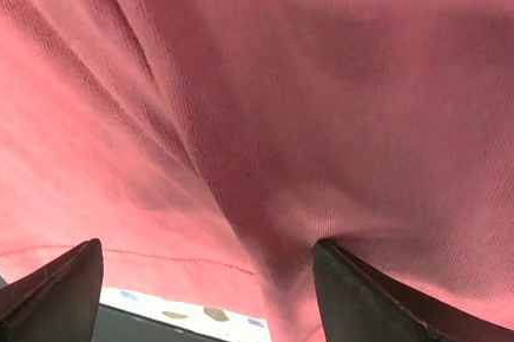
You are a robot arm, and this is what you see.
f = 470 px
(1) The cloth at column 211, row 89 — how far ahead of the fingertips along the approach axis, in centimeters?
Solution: Approx. 0.6 centimeters.
